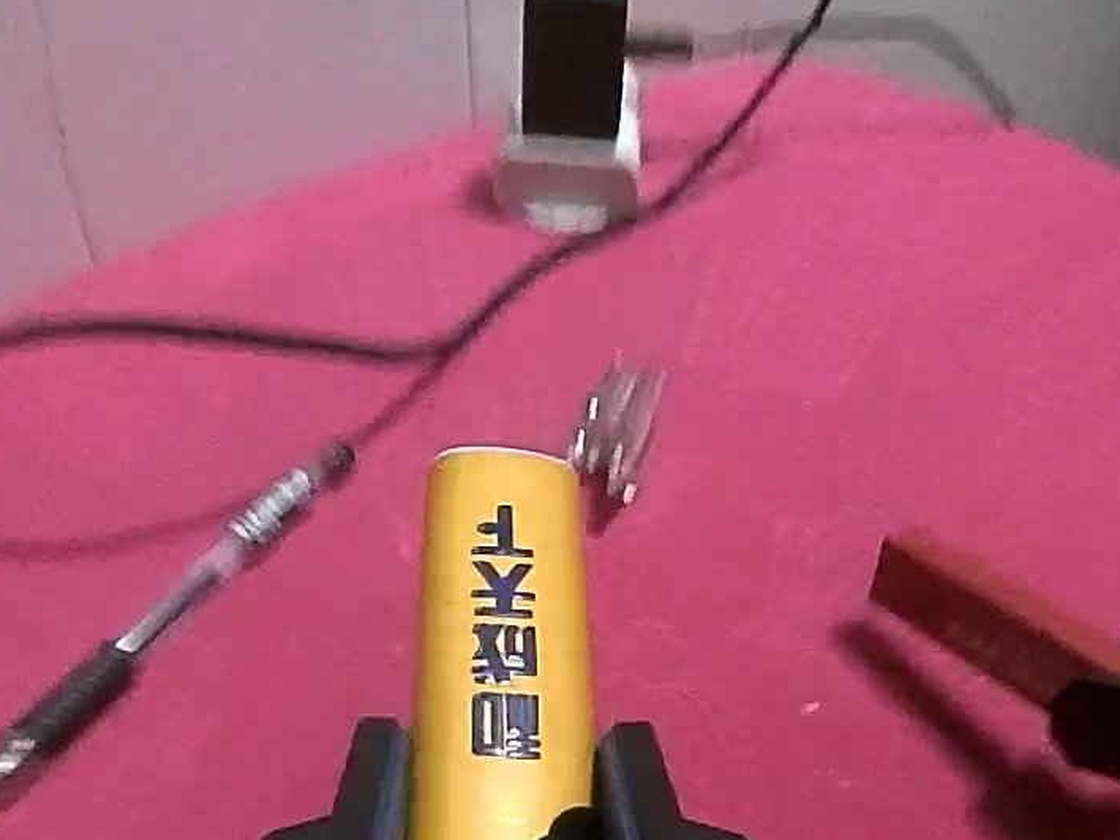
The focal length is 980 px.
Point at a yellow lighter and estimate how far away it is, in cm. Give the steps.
Pixel: (506, 731)
Edge pixels: (415, 723), (593, 717)
Apparent size = √((593 − 415)² + (723 − 717)²) = 178 px
True size ≈ 2.3 cm
Distance from the camera = focal length × true size ÷ apparent size = 980 × 2.3 ÷ 178 = 12.7 cm
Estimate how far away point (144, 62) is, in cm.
33.1
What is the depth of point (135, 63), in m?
0.33
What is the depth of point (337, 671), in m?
0.21
